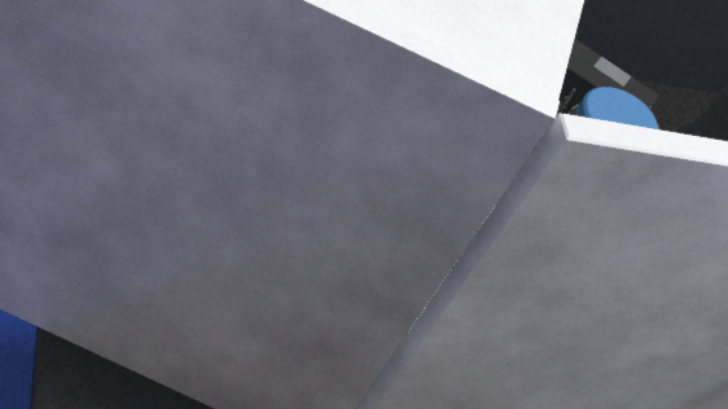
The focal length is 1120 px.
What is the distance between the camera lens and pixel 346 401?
60.5 centimetres

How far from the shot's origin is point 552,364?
0.57m

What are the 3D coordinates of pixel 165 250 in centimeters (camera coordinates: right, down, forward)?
(-10.0, 2.3, 56.0)

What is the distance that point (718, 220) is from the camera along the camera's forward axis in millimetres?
489

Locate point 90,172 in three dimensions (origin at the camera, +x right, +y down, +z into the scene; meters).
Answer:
(-0.133, -0.015, 0.535)

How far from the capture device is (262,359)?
0.60 meters

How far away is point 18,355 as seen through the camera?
162.3cm

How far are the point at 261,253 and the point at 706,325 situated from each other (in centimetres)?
22.1

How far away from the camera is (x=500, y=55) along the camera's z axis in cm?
45.4

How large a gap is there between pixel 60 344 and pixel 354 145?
258 mm

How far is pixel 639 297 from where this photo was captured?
530 millimetres

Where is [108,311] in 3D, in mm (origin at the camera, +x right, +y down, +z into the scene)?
(-141, 59, 610)

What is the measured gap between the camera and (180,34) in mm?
461

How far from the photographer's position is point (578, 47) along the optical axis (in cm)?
84.4
